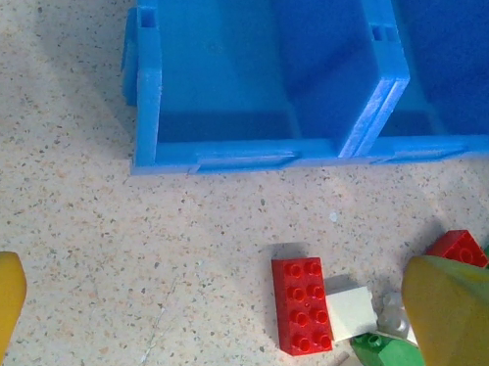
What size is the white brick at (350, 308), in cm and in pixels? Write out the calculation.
Real size ≈ 3.2 cm
Opposite edges: (346, 290), (356, 335)
Size in the image = √((356 − 346)² + (335 − 290)²) = 46 px
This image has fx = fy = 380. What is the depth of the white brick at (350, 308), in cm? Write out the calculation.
Depth = focal length × real size / size in the image = 380 × 3.2 / 46 = 26.4 cm
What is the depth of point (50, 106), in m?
0.281
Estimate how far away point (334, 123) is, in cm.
26.9
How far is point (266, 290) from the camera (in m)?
0.284
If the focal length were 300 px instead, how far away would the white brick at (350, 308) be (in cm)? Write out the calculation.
Depth = focal length × real size / size in the image = 300 × 3.2 / 46 = 20.9 cm
